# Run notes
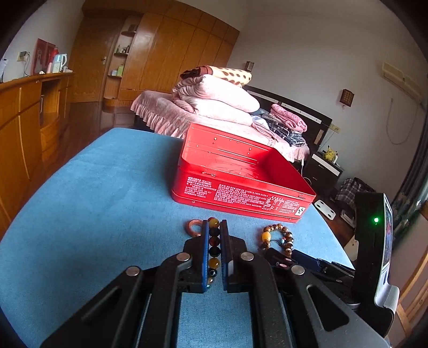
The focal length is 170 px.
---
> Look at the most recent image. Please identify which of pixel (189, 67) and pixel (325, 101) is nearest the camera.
pixel (325, 101)
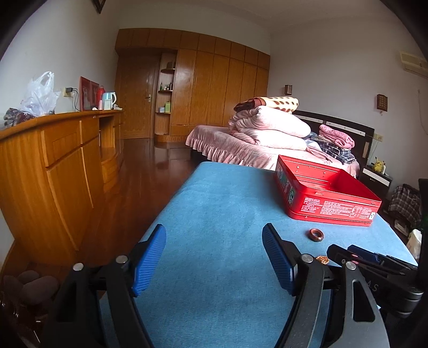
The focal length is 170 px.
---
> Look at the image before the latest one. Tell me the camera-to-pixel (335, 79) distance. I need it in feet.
5.4
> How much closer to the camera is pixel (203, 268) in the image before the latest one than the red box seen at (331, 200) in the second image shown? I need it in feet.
0.6
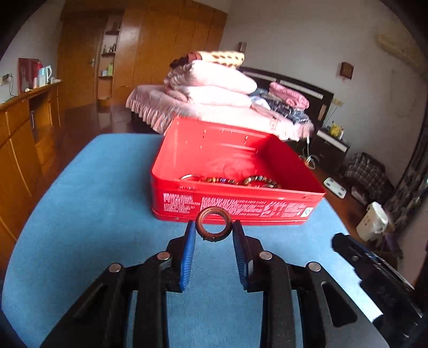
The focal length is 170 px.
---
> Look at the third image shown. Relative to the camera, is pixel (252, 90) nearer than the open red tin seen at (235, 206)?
No.
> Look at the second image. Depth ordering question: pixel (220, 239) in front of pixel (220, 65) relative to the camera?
Yes.
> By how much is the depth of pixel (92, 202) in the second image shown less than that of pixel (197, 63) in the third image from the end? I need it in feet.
6.7
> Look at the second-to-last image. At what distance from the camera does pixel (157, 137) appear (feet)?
10.7
